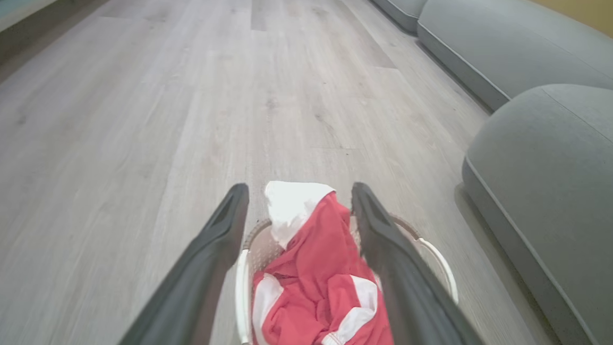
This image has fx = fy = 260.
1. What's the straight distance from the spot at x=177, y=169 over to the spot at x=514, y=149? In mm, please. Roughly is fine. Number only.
792
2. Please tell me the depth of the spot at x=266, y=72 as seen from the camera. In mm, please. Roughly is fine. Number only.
1082
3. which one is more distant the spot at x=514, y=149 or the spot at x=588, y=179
spot at x=514, y=149
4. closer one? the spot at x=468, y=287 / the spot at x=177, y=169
spot at x=468, y=287
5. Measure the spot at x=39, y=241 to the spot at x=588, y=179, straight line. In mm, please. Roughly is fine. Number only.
1024
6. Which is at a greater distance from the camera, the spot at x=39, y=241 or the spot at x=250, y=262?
spot at x=39, y=241
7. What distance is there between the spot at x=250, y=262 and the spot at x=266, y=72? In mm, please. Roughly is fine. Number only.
882
